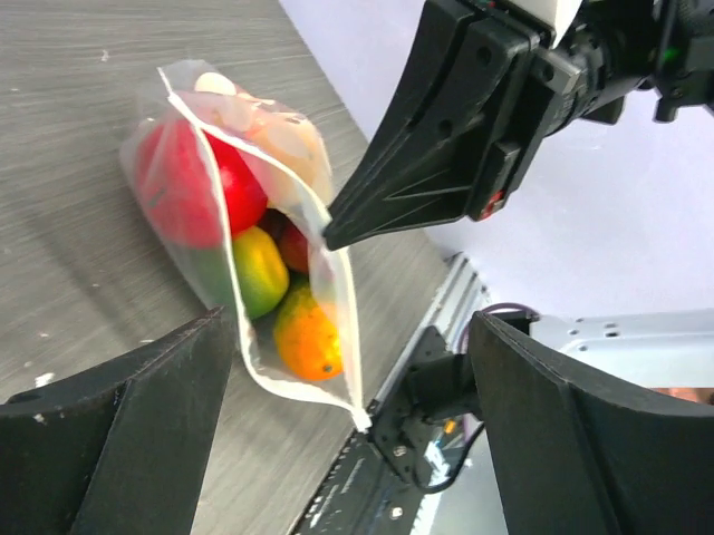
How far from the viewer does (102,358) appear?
27.7 centimetres

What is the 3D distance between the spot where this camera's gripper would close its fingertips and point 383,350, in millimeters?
349

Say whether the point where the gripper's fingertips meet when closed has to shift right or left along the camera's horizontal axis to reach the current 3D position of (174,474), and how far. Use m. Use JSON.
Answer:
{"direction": "left", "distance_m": 0.040}

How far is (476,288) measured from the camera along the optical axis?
730 millimetres

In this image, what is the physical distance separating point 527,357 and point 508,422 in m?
0.022

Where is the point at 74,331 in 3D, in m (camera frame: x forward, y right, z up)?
(0.271, -0.177, -0.039)

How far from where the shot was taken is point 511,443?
0.361 ft

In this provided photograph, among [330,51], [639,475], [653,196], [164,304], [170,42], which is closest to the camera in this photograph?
[639,475]

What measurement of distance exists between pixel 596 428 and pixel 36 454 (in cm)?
8.4

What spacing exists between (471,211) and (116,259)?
9.60 inches

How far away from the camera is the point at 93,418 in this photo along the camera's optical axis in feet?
0.230

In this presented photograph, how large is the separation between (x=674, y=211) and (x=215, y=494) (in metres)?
0.639

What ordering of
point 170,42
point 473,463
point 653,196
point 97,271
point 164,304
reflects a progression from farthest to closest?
1. point 653,196
2. point 473,463
3. point 170,42
4. point 164,304
5. point 97,271

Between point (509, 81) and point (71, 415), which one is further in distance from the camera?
point (509, 81)

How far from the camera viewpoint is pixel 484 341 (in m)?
0.133

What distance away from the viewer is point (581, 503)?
7.7 centimetres

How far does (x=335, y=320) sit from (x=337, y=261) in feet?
0.142

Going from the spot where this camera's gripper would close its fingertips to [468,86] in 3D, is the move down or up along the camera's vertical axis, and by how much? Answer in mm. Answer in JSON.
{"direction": "up", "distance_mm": 92}

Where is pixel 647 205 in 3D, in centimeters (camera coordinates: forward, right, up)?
(59.3, 39.7, 8.8)

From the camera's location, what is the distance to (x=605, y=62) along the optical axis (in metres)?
0.217

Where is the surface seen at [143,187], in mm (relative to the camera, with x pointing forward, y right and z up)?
(267, -131, 50)

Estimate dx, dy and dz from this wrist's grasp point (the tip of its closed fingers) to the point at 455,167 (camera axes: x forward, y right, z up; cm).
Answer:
(7.4, 5.2, 6.9)

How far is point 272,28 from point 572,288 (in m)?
0.586

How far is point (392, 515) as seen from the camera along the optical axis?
40.0cm

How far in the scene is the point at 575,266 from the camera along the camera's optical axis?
2.215ft

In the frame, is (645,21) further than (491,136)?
Yes

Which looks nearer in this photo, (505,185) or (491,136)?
(491,136)
